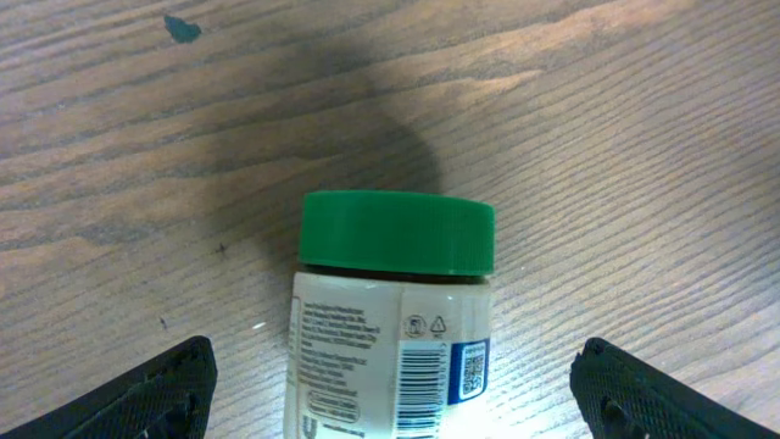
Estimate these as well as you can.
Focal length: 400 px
* **width of the green lid in scene:** 2.2 cm.
* **est. length of the green lid:** 5.9 cm.
* **sensor-to-green lid distance:** 10.7 cm.
